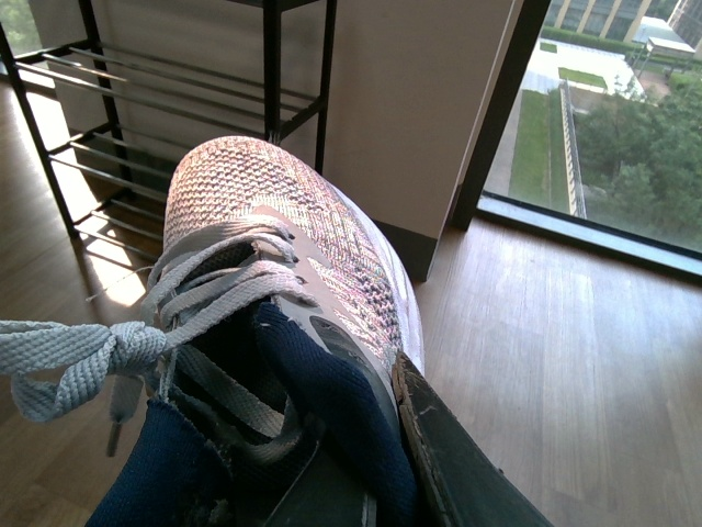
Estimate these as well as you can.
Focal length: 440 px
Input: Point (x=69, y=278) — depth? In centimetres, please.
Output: 87.2
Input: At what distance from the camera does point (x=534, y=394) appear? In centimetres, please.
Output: 78.6
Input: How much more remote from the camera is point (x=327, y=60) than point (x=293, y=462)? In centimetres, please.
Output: 59.9
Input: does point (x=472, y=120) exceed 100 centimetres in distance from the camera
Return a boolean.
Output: False
